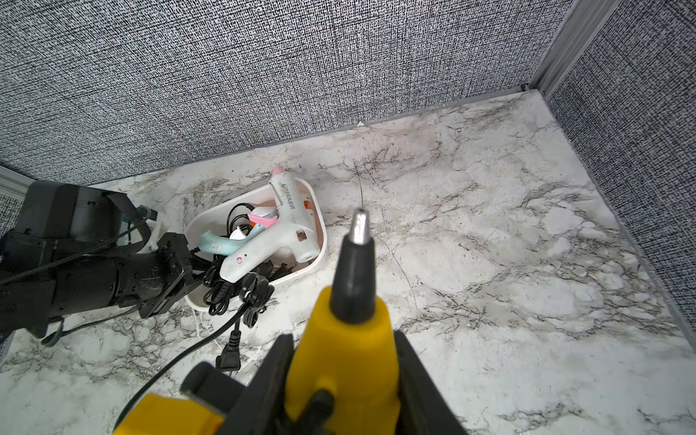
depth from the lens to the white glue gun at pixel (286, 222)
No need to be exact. 38 centimetres
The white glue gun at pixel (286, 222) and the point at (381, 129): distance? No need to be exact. 30 centimetres
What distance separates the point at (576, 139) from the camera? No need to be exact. 47 centimetres
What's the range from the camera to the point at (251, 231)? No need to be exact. 41 centimetres
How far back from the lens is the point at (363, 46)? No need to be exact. 42 centimetres
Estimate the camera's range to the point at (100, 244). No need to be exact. 24 centimetres
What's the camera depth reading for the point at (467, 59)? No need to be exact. 46 centimetres
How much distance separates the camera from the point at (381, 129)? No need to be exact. 53 centimetres
